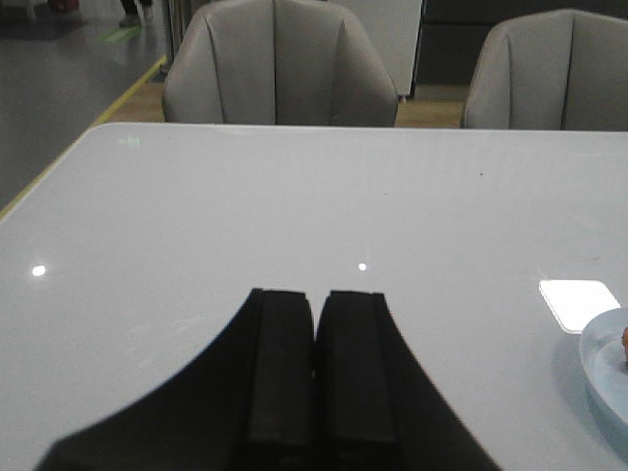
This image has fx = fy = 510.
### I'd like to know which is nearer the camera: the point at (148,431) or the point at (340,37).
the point at (148,431)

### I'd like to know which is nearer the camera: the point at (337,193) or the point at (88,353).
the point at (88,353)

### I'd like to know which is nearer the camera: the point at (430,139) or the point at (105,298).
the point at (105,298)

